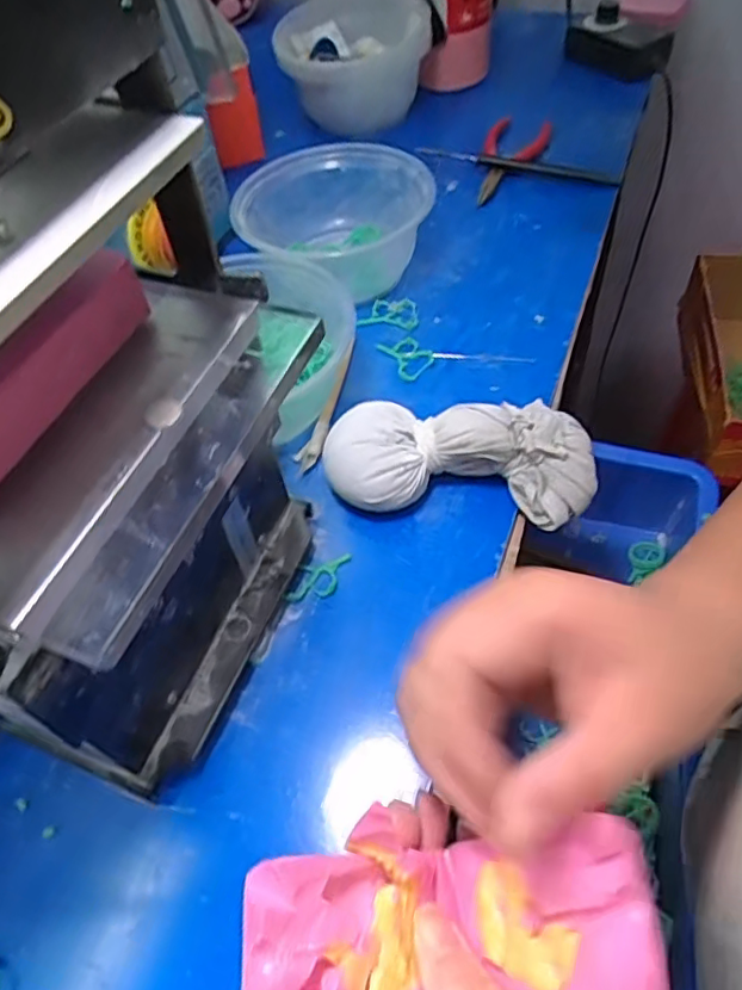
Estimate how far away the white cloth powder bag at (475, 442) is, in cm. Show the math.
Edges: (325, 444), (597, 472)
Real size ≈ 14.5 cm
Apparent size = √((597 - 325)² + (472 - 444)²) = 273 px
Focal length ≈ 670 px
Depth = focal length · real size / apparent size = 670 · 14.5 / 273 = 35.6 cm
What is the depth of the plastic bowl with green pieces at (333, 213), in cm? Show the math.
Edges: (242, 182), (405, 271)
Real size ≈ 13.2 cm
Apparent size = √((405 - 242)² + (271 - 182)²) = 186 px
Depth = focal length · real size / apparent size = 670 · 13.2 / 186 = 47.5 cm
